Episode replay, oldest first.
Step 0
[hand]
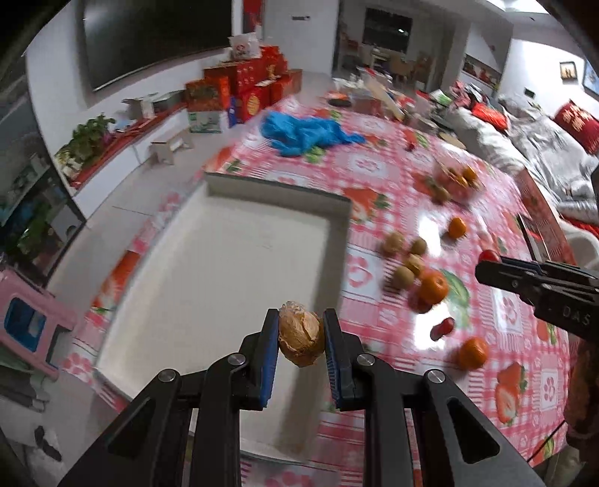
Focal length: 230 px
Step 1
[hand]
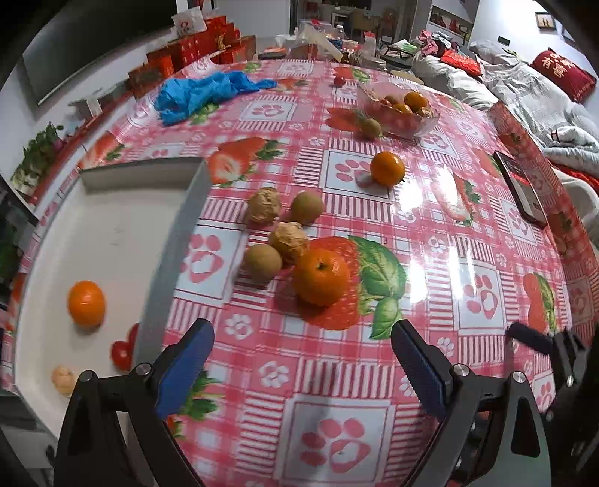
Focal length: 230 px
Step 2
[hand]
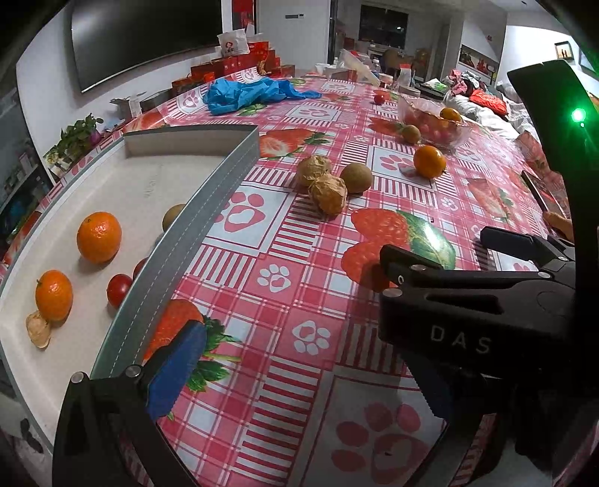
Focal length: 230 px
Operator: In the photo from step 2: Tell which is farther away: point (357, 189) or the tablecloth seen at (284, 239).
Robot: Point (357, 189)
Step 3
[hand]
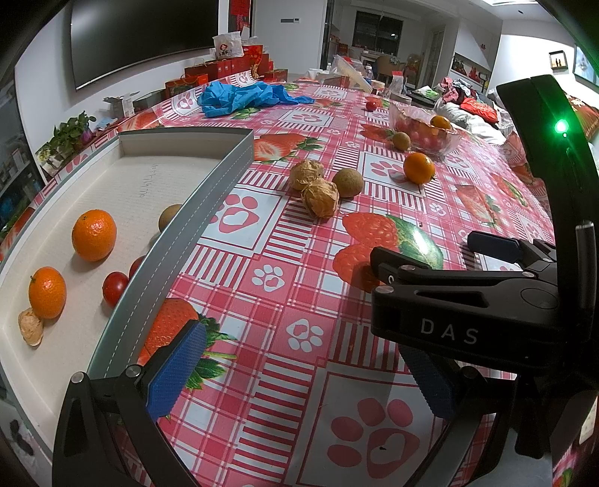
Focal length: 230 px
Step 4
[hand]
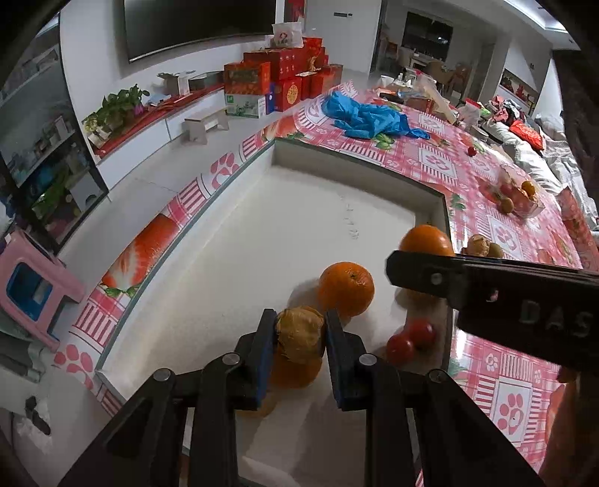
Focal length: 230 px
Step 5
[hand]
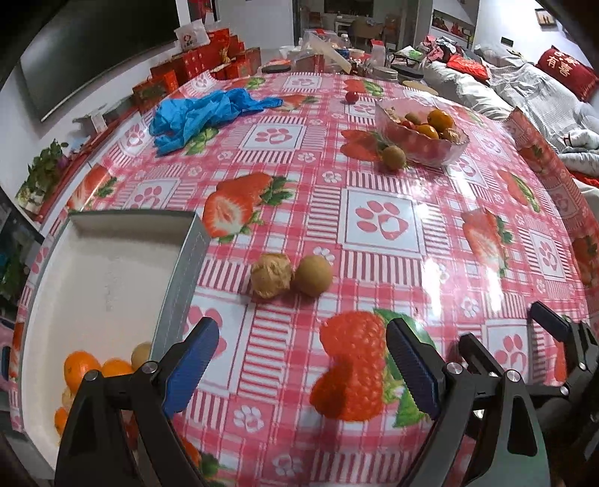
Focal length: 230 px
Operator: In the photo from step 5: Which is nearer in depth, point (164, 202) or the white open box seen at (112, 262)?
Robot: The white open box seen at (112, 262)
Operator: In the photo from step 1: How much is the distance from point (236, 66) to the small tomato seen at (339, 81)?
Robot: 10.9 inches
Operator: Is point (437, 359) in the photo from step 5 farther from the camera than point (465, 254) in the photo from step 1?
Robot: No
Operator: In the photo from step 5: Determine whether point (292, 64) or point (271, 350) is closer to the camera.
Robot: Point (271, 350)
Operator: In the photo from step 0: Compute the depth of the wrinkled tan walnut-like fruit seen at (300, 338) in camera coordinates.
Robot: 4.0 inches
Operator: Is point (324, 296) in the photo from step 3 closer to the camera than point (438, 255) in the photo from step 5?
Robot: Yes
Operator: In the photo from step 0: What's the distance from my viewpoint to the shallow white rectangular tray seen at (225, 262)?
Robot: 9.9 inches
